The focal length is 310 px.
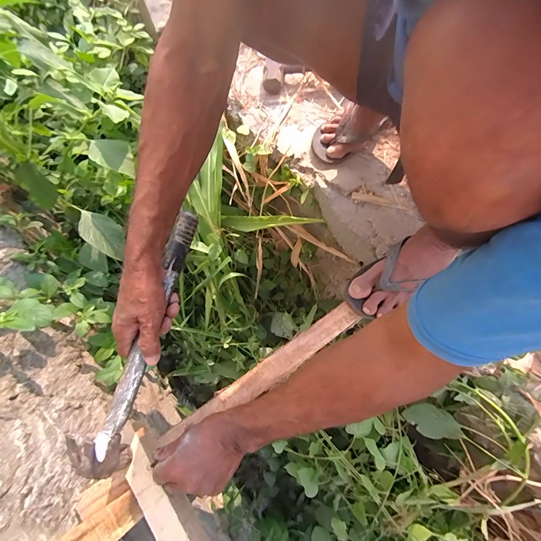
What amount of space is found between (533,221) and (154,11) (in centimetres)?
113.1

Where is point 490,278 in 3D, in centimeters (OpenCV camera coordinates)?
(13.0, 0.5, 18.4)

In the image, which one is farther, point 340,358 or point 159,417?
point 159,417

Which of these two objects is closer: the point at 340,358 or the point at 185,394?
the point at 340,358

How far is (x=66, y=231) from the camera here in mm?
952

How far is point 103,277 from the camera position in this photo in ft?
2.692

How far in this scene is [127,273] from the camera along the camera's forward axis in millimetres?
369

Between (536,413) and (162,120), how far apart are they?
701 millimetres

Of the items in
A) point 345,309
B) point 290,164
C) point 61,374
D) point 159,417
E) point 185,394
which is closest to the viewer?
point 345,309

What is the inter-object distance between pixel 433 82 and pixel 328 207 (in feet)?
1.725

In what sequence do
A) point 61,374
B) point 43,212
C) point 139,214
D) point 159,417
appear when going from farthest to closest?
point 43,212 → point 159,417 → point 61,374 → point 139,214

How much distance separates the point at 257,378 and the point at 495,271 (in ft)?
1.275

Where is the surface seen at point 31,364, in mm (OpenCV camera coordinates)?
(-429, 169, 559)

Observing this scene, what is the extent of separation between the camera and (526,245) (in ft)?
0.552

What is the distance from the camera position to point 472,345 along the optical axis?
21.3cm

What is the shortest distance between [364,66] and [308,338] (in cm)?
41.5

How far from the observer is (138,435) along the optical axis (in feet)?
1.427

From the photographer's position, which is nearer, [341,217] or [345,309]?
[345,309]

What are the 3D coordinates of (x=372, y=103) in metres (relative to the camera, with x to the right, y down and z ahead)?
(0.154, -0.254, 0.472)

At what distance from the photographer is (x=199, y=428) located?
1.310ft

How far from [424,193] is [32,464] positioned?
0.599 meters

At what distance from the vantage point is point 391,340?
0.275 meters

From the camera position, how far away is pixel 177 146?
341 millimetres
